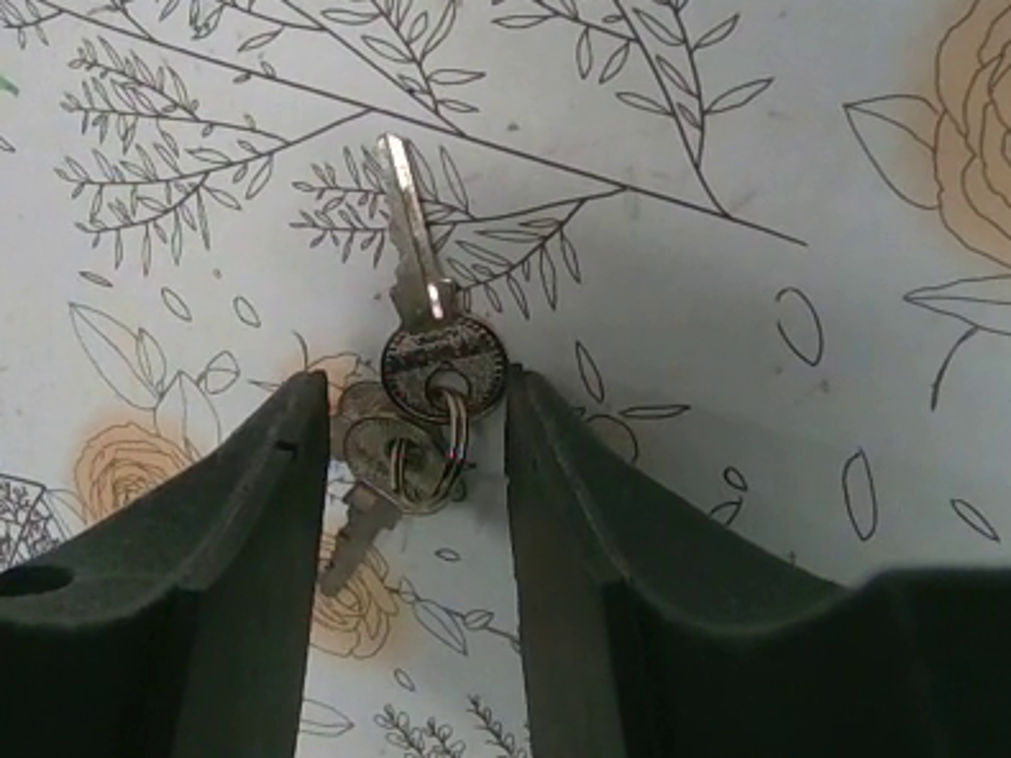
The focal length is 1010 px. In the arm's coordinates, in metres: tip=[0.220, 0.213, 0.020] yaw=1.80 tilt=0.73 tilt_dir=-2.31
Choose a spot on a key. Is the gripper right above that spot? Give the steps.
Key: at (438, 349)
Going straight down, the gripper lands at: (435, 379)
Gap right in the image ≈ 0.000 m
Gap up in the image ≈ 0.005 m
Image right, in the arm's axes = (cos(yaw), sin(yaw)) = (cos(1.80), sin(1.80)) = (-0.227, 0.974)
Image up, in the arm's axes = (-sin(yaw), cos(yaw)) = (-0.974, -0.227)
Move = gap right * image right + gap up * image up = 0.000 * (-0.227, 0.974) + 0.005 * (-0.974, -0.227) = (-0.005, -0.001) m
Target = tip + move = (0.220, 0.213) + (-0.005, -0.001) = (0.215, 0.212) m
Length of the move = sqrt((-0.005)^2 + (-0.001)^2) = 0.005 m
Lined up (within 0.02 m)? 0.005 < 0.02, so yes
